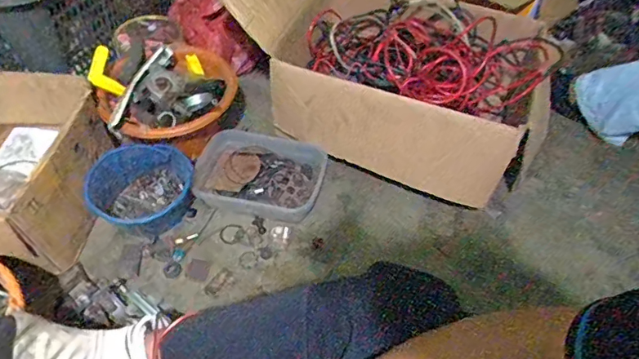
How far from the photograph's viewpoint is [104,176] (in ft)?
2.874

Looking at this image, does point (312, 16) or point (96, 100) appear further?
point (312, 16)

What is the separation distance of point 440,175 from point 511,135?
0.507 feet

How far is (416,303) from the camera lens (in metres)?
0.831

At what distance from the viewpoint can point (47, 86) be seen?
0.838 meters

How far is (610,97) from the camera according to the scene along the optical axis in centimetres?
96.6

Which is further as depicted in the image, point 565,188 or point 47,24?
point 565,188

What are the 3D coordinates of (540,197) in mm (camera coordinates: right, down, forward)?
(455, 36, 967)

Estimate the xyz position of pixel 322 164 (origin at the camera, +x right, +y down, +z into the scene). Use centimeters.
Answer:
(0.6, -3.1, 97.1)

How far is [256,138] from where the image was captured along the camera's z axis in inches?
39.32

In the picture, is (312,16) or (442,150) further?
(312,16)

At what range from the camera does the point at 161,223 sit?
0.897 metres

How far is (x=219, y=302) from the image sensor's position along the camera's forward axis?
823 mm

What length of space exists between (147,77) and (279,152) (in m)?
0.297

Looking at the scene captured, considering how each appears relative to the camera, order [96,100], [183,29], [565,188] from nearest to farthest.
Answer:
1. [96,100]
2. [565,188]
3. [183,29]

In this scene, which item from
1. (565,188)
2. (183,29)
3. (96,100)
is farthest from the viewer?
(183,29)

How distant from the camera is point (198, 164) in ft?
3.031

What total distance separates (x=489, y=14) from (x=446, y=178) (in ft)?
1.104

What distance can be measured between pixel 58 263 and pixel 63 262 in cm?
1.0

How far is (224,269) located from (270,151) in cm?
26.8

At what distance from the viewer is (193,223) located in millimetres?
903

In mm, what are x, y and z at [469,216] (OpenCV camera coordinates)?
(300, 74, 938)

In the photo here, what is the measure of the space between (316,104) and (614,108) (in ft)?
1.966
